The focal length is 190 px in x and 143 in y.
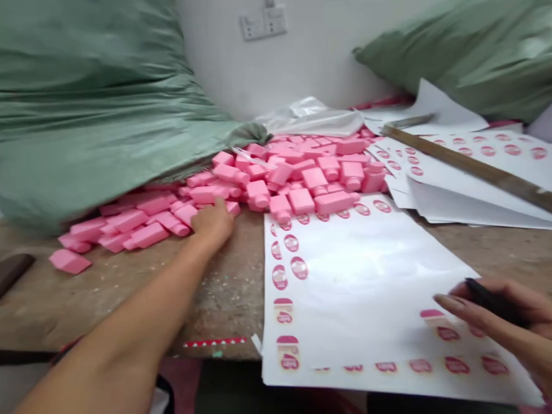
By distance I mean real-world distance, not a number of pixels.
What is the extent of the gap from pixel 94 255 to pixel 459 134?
101.4cm

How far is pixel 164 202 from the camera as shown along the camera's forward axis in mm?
438

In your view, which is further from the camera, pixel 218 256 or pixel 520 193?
pixel 520 193

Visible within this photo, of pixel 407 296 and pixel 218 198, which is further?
pixel 218 198

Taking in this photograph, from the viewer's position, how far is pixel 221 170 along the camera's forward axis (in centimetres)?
42.0

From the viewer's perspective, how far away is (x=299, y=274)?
0.299 metres

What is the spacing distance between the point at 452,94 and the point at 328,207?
0.639 metres

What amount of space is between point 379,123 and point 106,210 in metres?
0.899

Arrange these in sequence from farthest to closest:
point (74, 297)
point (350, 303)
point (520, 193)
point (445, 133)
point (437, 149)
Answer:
point (445, 133) > point (437, 149) > point (520, 193) > point (74, 297) > point (350, 303)

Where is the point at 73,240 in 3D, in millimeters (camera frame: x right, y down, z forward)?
(-453, 99, 389)

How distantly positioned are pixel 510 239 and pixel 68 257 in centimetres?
79.0

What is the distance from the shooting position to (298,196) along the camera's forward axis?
41.7cm

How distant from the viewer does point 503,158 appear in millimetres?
502

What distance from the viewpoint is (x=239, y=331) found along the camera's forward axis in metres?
0.253

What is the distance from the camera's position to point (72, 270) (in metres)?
0.349

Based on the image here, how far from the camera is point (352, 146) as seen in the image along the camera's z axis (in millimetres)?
550

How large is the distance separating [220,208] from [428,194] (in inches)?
15.72

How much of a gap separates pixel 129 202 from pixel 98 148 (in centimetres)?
23.4

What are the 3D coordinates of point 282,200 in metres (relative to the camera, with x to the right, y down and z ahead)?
(0.011, -0.018, 0.421)

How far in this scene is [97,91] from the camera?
1.741ft

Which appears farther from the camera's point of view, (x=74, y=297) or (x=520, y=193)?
(x=520, y=193)

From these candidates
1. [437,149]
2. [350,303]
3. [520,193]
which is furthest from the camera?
[437,149]

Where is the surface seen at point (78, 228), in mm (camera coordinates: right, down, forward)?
(-418, 61, 372)
